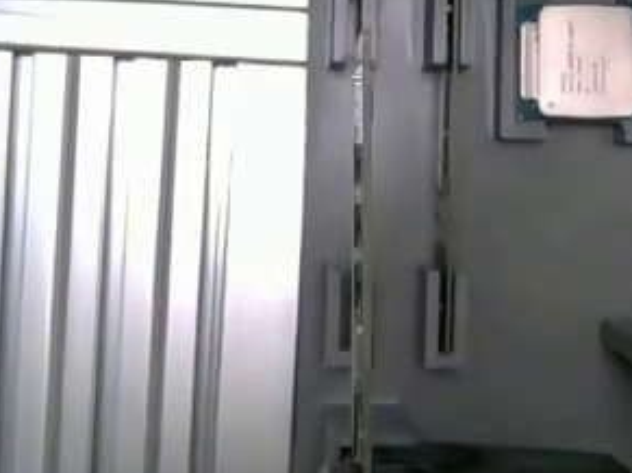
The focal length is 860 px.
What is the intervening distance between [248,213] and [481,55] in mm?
110

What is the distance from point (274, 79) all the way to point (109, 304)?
11.1 cm

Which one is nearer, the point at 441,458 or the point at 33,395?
the point at 441,458

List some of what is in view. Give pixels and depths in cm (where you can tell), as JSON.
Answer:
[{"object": "ram", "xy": [359, 205]}, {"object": "holder", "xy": [561, 270], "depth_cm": 33.8}, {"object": "ribbed aluminium table", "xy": [129, 293], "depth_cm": 34.0}]

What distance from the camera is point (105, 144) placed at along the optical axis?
1.101 ft

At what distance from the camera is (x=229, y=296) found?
0.341 meters

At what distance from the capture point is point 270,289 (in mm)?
342

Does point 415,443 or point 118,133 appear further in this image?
point 118,133

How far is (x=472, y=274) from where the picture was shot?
337 millimetres

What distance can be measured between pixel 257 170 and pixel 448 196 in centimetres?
7.6

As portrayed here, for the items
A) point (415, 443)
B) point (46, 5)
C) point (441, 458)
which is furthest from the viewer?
point (46, 5)

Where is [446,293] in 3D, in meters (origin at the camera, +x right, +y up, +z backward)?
(0.048, -0.021, -0.323)

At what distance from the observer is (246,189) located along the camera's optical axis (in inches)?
13.34

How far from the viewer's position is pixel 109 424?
0.342 meters

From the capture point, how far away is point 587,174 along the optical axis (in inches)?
13.20

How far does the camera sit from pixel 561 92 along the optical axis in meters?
0.320

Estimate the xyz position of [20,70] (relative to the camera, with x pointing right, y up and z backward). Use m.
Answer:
(-0.117, 0.066, -0.332)

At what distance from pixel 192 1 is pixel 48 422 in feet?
0.579
